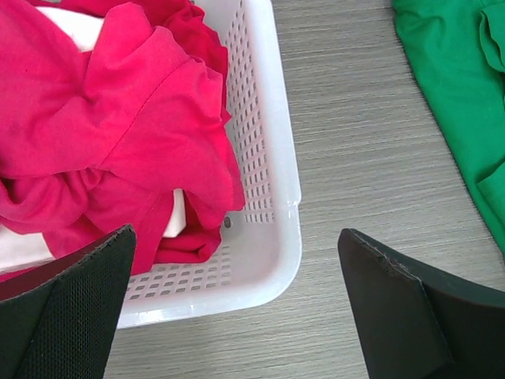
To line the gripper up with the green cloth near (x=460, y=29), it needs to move 21.0 cm right.
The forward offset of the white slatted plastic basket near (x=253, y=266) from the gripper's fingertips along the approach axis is 3.2 cm.
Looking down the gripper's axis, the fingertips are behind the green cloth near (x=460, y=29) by 24.5 cm.
